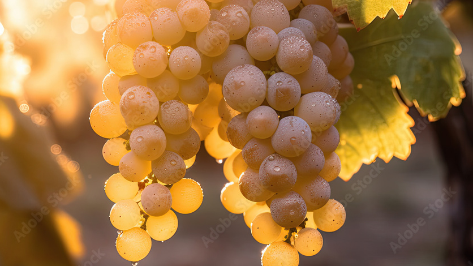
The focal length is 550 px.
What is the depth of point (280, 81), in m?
0.199
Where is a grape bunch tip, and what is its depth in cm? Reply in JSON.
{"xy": [226, 105], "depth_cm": 22.2}
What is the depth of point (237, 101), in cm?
19.8
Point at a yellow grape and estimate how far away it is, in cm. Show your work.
Pixel: (280, 260)
Opposite edges: (261, 258), (299, 261)
Apparent span = sqrt((299 - 261)**2 + (261 - 258)**2) = 38 px
Physical span ~ 1.4 cm
Depth = focal length * physical span / apparent span = 550 * 1.4 / 38 = 20.3 cm
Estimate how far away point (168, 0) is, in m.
0.205
